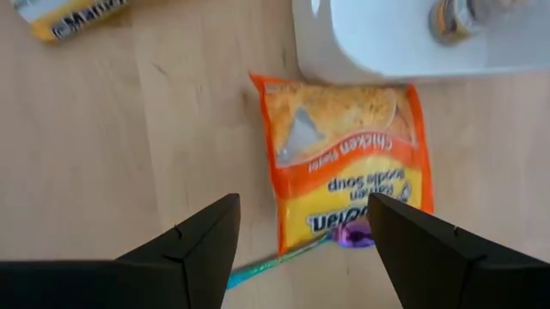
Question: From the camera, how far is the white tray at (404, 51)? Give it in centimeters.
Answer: 24.6 cm

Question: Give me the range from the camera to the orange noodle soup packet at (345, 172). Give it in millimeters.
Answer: 199 mm

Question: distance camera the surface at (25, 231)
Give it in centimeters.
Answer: 18.4 cm

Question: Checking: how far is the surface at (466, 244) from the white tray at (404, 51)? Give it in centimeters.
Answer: 22.6 cm

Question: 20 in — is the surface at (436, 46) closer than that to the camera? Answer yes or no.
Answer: yes

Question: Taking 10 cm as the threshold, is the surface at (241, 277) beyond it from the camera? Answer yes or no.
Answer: yes

